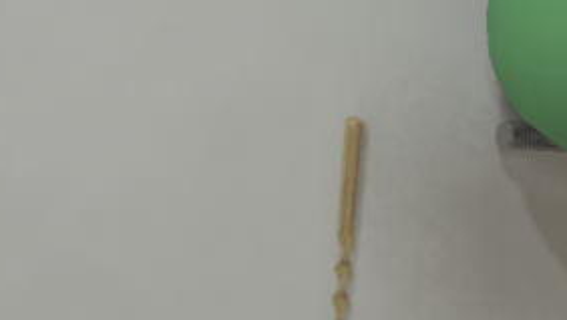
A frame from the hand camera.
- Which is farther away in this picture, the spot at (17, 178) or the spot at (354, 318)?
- the spot at (354, 318)
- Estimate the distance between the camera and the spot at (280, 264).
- 15 cm
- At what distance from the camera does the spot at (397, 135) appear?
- 14 cm
